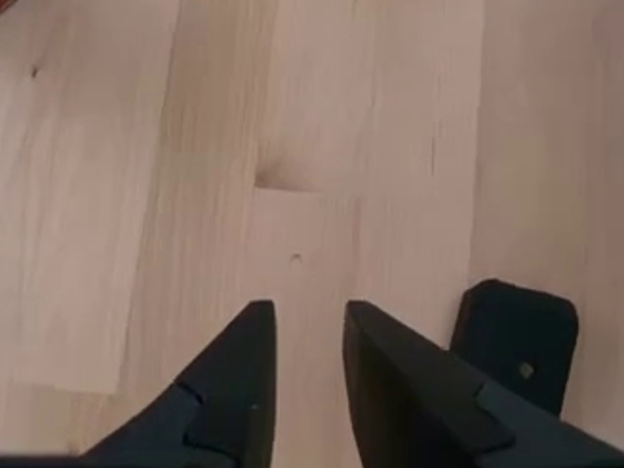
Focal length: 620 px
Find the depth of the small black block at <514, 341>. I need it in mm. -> 240 millimeters.
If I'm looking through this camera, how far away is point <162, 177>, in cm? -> 27.2 centimeters.
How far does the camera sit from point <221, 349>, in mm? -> 83 millimeters.
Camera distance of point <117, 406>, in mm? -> 253 millimeters.
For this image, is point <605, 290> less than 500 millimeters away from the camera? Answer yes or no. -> Yes.
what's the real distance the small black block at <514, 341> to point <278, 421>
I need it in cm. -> 9.9 centimeters.
